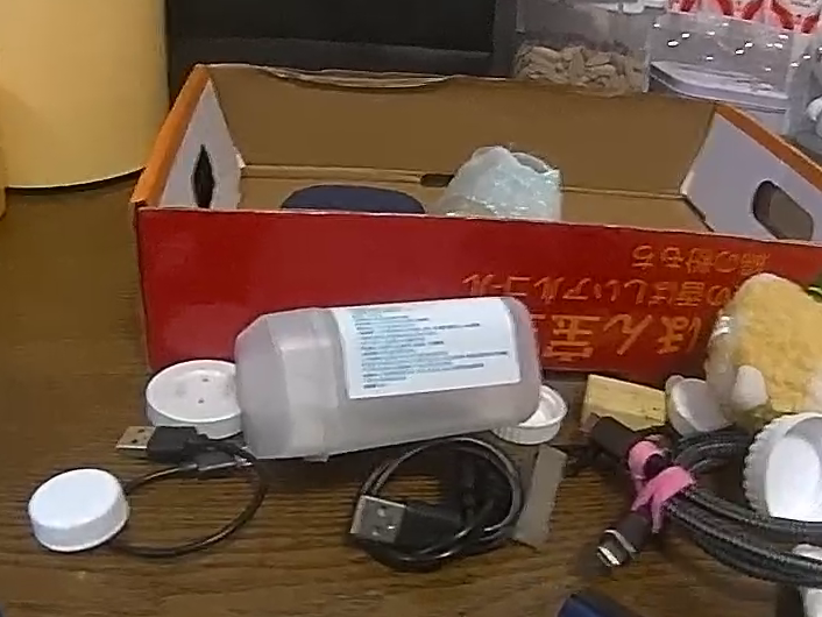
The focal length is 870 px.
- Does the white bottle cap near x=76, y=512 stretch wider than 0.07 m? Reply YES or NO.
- NO
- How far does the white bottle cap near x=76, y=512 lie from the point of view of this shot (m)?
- 0.254 m
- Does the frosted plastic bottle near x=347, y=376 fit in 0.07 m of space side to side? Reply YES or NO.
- YES
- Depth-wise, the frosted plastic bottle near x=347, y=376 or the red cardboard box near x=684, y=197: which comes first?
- The frosted plastic bottle
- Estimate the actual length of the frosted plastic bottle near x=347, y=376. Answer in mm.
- 93 mm
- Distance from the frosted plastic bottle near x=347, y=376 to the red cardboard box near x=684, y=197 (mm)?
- 383 mm
